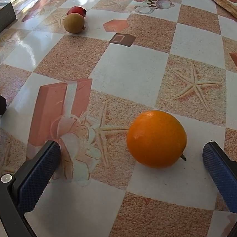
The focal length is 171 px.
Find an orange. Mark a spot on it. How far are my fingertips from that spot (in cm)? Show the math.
Where the fingertips would meet: at (131, 140), depth ≈ 12.9 cm
Orange: at (156, 138), depth ≈ 9.0 cm
Ahead = object depth - fingertip depth = 9.0 - 12.9 = -3.9 cm
Right of the fingertips ≈ 1.3 cm
Down from the fingertips ≈ -1.2 cm
Straight-line distance = √(ahead² + right² + down²) = √((-3.9)² + 1.3² + (-1.2)²) = 4.3 cm
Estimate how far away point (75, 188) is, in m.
0.096
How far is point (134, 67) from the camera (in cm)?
15.6
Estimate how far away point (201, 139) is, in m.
0.116
